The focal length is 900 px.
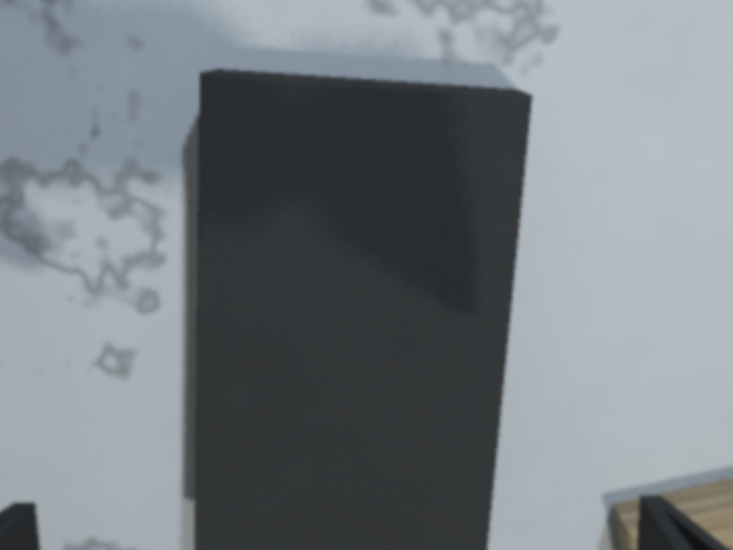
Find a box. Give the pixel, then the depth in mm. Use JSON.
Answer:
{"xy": [354, 316], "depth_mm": 245}

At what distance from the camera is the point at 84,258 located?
0.272 m

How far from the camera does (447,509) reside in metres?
0.260

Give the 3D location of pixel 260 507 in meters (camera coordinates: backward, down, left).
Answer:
(-0.261, 0.066, 0.030)

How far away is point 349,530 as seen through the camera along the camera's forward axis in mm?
262

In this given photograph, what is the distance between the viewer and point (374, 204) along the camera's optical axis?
237 millimetres

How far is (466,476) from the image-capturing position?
0.257 meters

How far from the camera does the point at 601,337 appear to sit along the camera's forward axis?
0.275m

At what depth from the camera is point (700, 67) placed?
9.98 inches

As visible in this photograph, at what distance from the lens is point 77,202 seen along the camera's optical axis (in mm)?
268
